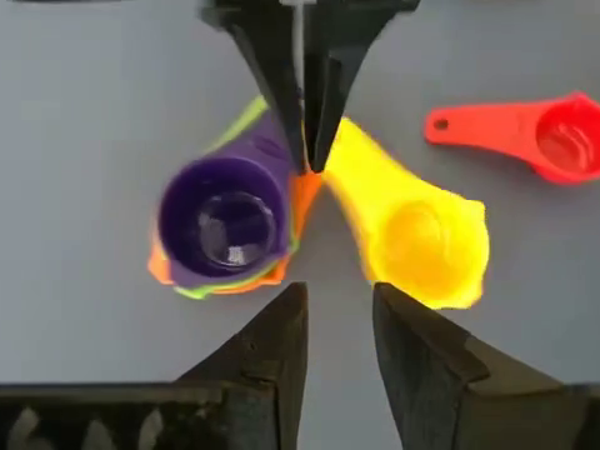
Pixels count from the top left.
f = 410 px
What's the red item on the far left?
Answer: The red item is on the right.
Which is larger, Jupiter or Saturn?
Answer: Jupiter is larger than Saturn.
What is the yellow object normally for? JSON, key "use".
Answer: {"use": "measuring out cooking ingredients"}
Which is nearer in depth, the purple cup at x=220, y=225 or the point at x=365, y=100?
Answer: the purple cup at x=220, y=225
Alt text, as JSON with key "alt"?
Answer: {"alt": "Colourful plastic measuring cups on a grey surface, with dark gripper fingers above and below"}
